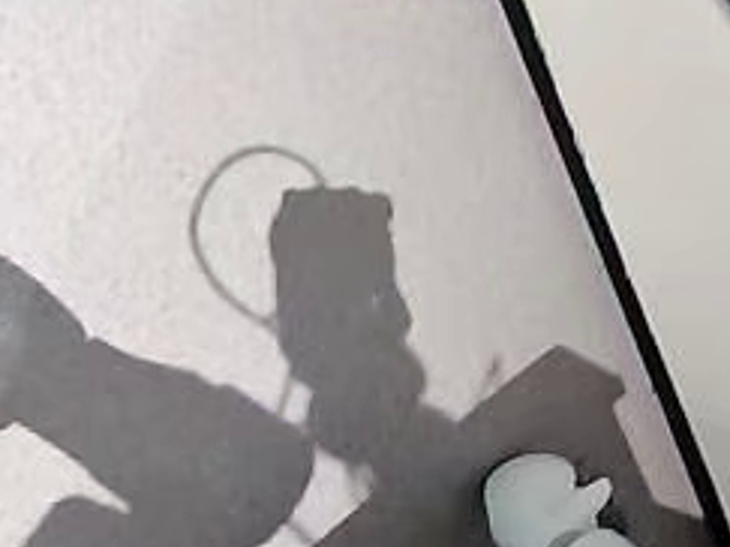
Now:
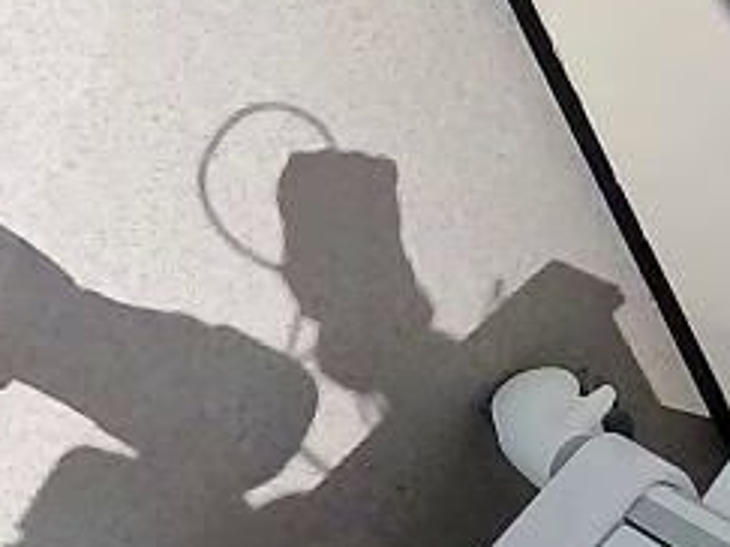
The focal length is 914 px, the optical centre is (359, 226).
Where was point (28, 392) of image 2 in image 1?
[26, 436]
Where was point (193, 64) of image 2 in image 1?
[224, 126]
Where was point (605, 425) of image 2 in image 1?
[599, 520]
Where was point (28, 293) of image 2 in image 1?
[38, 337]
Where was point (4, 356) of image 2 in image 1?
[8, 398]
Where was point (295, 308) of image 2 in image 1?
[286, 368]
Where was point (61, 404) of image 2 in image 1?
[58, 451]
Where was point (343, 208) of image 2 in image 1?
[356, 278]
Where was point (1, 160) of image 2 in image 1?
[28, 204]
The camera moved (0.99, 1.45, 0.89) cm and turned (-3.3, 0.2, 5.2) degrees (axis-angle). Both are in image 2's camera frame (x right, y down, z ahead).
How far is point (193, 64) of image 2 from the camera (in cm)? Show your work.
In image 1: (224, 126)
Lens distortion: small
Without the rotation = (224, 126) rotated by (3.3, -0.2, -5.2) degrees = (209, 85)
Shift in y = 85 − 64 = 21 px
Pixels from centre = 85 − 226 = -141 px
Depth = (focal length × move down − pixels from centre × move ahead) ÷ shift = (914 × 1.45 − (-141) × 0.89) ÷ 21 = (1325.3 − (-125.49)) ÷ 21 = 1450.79 ÷ 21 = 69.1 cm
